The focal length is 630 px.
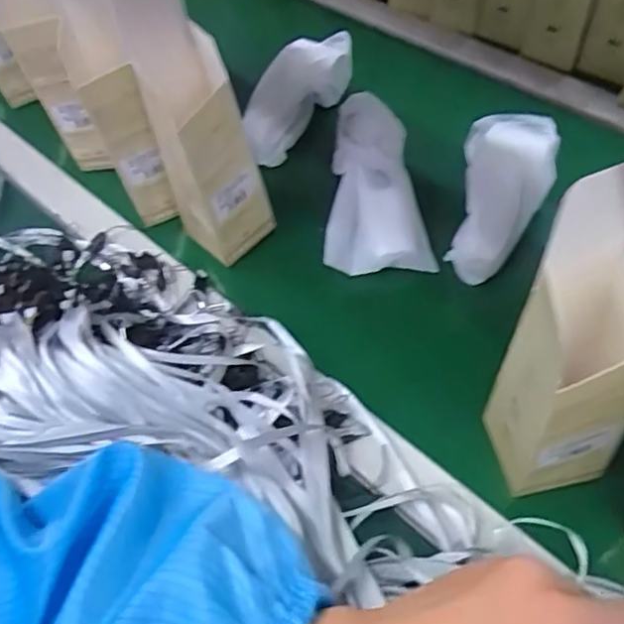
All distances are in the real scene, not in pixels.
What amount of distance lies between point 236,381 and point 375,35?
0.502m

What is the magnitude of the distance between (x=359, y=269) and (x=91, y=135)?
1.018ft

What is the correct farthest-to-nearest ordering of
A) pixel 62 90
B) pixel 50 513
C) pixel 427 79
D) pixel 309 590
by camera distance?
pixel 427 79 → pixel 62 90 → pixel 50 513 → pixel 309 590

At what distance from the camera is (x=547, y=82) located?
2.300 feet

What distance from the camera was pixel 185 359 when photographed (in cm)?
45.0

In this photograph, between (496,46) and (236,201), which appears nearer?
(236,201)

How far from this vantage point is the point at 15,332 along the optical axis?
44.5 cm

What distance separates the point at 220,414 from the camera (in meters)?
0.443

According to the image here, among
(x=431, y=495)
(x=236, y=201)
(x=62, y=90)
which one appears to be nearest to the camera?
(x=431, y=495)

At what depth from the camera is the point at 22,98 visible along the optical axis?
0.742 meters

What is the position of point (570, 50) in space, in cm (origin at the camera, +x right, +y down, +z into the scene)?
(28.9, -29.2, 68.3)

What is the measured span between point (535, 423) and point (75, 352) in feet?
0.984

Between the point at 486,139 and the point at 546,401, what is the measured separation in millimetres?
320

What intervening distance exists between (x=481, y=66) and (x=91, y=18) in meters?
0.437

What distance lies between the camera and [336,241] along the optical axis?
0.524 m

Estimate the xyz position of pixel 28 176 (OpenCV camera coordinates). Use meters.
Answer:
(-0.321, -0.154, 0.699)

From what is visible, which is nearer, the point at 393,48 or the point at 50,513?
the point at 50,513

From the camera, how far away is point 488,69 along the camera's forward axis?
27.96 inches

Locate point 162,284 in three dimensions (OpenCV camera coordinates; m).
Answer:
(-0.130, -0.025, 0.544)

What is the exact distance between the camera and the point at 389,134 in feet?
1.855

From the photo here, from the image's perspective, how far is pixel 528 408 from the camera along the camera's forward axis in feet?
1.178

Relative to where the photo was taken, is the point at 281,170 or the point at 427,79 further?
the point at 427,79

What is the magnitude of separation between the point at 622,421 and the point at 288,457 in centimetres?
21.6
